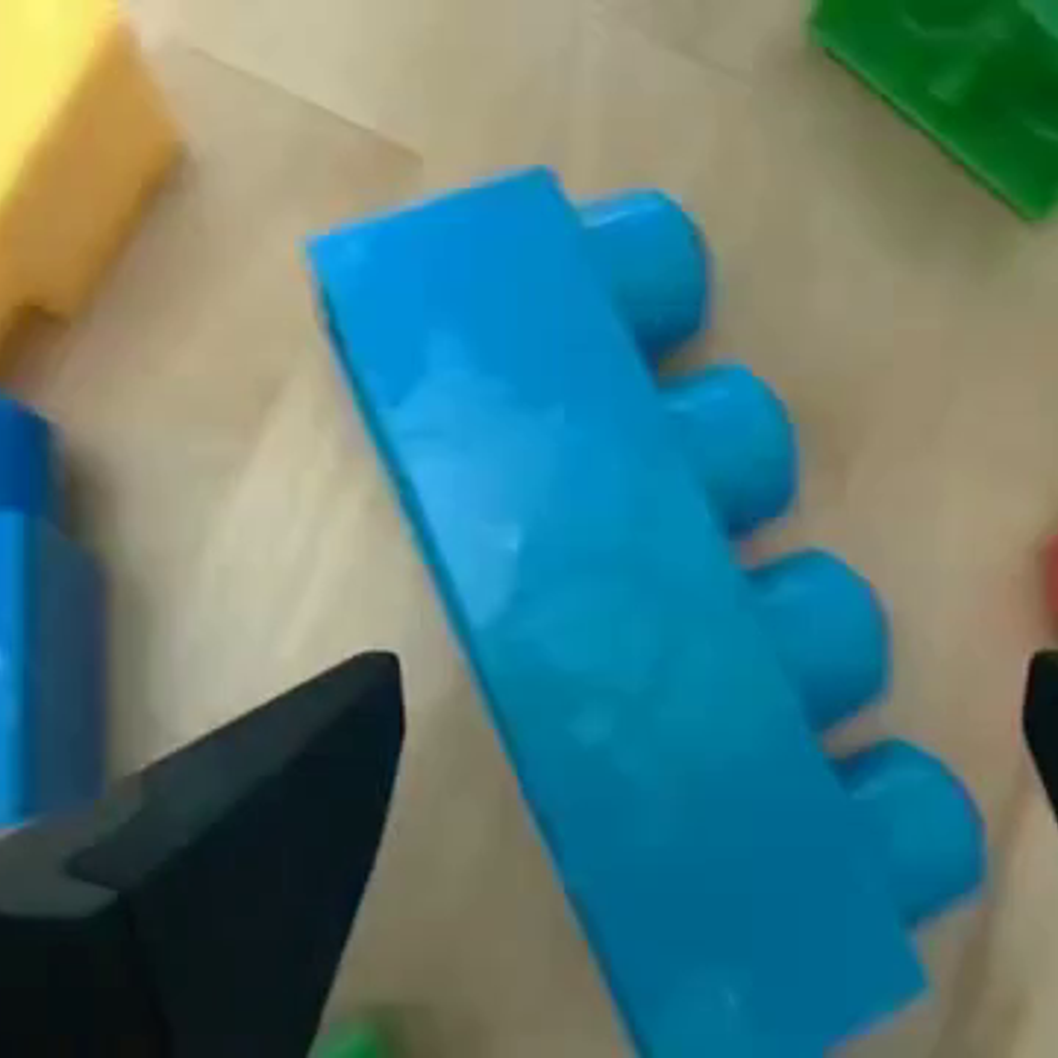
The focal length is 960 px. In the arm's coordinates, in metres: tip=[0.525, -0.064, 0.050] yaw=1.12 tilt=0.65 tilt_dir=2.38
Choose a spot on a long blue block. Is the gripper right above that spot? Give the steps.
Long blue block: pixel (627, 589)
Where the gripper would land: (667, 716)
Gap right in the image: about -0.006 m
Gap up in the image: about 0.016 m
Image right, in the arm's axes = (cos(yaw), sin(yaw)) = (cos(1.12), sin(1.12)) = (0.436, 0.900)
Image up, in the arm's axes = (-sin(yaw), cos(yaw)) = (-0.900, 0.436)
Move = gap right * image right + gap up * image up = -0.006 * (0.436, 0.900) + 0.016 * (-0.900, 0.436) = (-0.017, 0.002) m
New position = tip + move = (0.525, -0.064) + (-0.017, 0.002) = (0.508, -0.062) m
Length of the move = sqrt((-0.017)^2 + 0.002^2) = 0.017 m
Lined up (within 0.02 m)? 0.017 < 0.02, so yes
